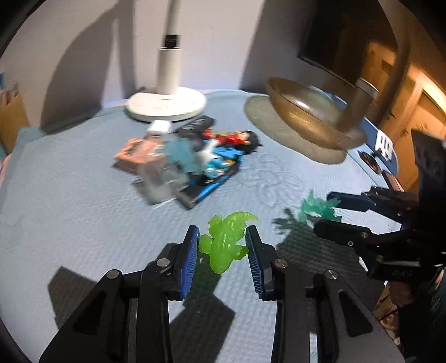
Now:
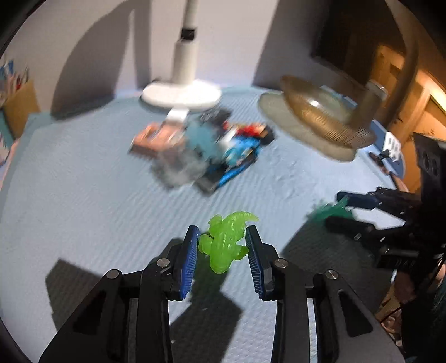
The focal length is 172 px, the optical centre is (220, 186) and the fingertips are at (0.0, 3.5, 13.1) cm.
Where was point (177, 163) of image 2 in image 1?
[159, 178]
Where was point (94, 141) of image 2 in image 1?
[80, 155]
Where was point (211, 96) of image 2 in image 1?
[196, 103]
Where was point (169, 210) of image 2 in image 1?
[152, 224]
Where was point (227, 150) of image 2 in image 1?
[209, 161]
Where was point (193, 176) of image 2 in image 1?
[175, 190]
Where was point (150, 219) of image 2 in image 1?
[136, 232]
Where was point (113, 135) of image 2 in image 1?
[98, 148]
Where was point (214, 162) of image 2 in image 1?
[196, 174]
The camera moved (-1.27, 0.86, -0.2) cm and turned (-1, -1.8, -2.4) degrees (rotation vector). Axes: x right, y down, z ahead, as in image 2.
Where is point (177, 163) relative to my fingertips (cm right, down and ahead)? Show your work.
Match in image 1: (159, 178)
Lens distortion: too large to triangulate
Estimated depth: about 16.0 cm
Right of the camera = (x - centre x) * depth / focal length = (177 - 220) * 16.0 / 172 = -4.0 cm
Down from the camera = (y - centre y) * depth / focal length = (163 - 186) * 16.0 / 172 = -2.1 cm
Offset = (right, down, depth) - fingertips = (-4.0, -2.1, 16.0) - (0.0, 3.5, 13.1) = (-4.0, -5.6, 2.9) cm
Between the fingers? no
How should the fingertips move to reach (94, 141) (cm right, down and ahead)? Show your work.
Match in image 1: (80, 155)
Lens distortion: too large to triangulate
Estimated depth: about 18.6 cm
Right of the camera: about -17.7 cm
Down from the camera: about -6.2 cm
Offset = (right, down, depth) - fingertips = (-17.7, -6.2, 18.6) - (0.0, 3.5, 13.1) = (-17.7, -9.7, 5.5) cm
Between the fingers? no
